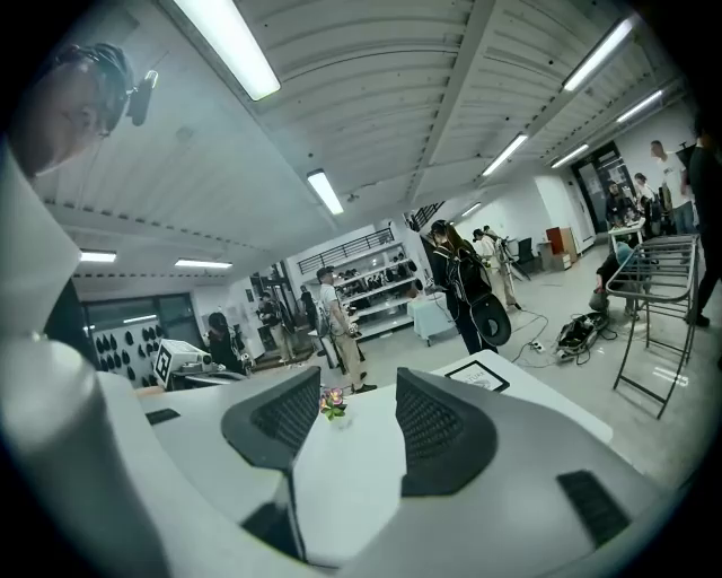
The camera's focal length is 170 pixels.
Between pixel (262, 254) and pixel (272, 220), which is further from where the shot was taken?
pixel (262, 254)
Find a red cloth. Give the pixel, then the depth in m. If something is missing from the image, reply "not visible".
not visible
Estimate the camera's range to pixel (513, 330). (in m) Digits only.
1.92
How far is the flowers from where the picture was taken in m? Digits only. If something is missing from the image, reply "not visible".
0.51
